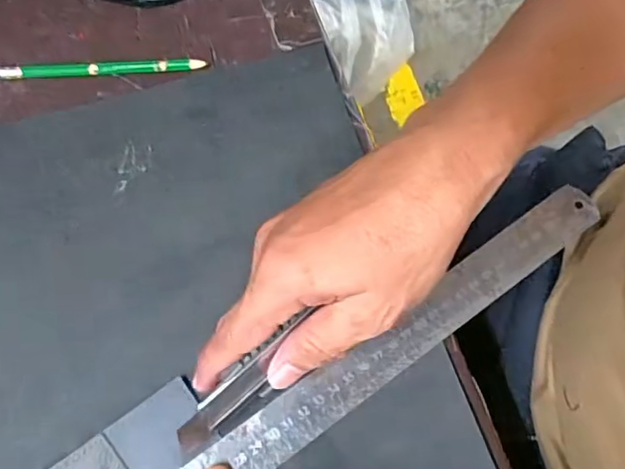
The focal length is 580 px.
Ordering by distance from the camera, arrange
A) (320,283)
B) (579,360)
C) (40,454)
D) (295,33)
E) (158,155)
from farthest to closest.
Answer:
(295,33), (158,155), (579,360), (40,454), (320,283)

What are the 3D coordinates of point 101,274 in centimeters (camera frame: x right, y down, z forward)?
(-12.2, 2.3, 33.6)

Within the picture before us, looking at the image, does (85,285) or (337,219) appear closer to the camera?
(337,219)

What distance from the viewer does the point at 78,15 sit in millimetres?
407

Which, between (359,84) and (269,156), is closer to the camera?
(269,156)

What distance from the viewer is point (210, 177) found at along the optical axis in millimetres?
359

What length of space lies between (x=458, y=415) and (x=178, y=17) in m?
0.313

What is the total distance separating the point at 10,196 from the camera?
35.1 cm

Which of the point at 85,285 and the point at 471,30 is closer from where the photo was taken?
the point at 85,285

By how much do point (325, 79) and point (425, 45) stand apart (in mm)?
1038

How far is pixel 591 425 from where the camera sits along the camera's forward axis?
12.33 inches

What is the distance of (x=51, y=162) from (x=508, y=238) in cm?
28.1

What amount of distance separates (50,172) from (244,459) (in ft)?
0.683

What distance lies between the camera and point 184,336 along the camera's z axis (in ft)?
1.055

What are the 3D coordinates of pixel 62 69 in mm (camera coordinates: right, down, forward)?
(-166, -109, 383)

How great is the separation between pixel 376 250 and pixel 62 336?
0.628ft

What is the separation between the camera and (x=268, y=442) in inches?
11.84

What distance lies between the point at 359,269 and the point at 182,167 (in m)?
0.165

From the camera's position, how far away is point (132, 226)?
34.7 cm

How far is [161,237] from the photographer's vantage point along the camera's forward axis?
1.132ft

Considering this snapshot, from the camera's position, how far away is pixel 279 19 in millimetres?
409

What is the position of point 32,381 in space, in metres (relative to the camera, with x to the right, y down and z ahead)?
(-0.151, 0.079, 0.311)

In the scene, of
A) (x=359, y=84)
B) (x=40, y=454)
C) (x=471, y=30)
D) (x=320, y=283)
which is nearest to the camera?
(x=320, y=283)
